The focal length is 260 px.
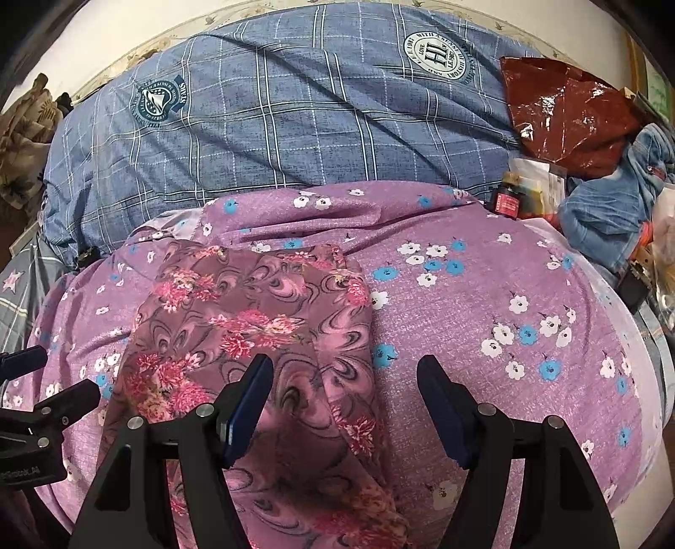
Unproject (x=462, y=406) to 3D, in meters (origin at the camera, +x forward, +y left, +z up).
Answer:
(0.075, -0.041, -0.040)

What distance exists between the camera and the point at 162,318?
18.4cm

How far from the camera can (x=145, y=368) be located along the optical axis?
14.7 centimetres

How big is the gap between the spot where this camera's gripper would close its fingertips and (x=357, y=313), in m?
0.051

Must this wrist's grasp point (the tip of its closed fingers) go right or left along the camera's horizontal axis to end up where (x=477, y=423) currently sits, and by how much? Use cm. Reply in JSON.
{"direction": "right", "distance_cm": 4.2}

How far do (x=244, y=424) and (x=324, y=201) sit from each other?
285mm

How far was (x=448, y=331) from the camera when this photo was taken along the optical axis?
203 mm

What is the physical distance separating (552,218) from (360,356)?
42.1cm

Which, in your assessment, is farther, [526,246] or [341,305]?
[526,246]

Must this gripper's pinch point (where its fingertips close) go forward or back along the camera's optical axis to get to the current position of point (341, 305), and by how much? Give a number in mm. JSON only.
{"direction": "forward", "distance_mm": 54}

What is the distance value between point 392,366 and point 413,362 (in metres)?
0.017

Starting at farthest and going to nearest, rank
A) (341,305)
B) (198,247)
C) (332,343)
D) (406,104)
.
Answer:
(406,104) > (198,247) > (341,305) > (332,343)

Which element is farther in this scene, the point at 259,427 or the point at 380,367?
the point at 380,367

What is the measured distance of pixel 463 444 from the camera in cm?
6.3

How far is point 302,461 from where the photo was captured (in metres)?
0.111

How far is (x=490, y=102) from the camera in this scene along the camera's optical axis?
1.126ft

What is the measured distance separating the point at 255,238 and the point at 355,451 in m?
0.287

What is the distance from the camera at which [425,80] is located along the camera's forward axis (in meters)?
0.328

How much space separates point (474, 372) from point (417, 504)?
4.15 inches

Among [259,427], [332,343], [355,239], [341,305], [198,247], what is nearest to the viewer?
[259,427]

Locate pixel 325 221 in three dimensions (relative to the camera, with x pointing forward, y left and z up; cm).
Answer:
(32.7, 2.1, 8.8)

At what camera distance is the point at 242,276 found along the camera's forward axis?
0.738ft

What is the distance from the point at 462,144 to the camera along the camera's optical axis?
0.380 metres

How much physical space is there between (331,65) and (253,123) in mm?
161

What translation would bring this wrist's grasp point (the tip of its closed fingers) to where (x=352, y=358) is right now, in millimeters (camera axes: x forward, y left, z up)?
(23, -5, -5)

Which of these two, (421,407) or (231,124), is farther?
(231,124)

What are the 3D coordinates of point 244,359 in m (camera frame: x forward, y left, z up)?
(0.148, 0.060, -0.043)
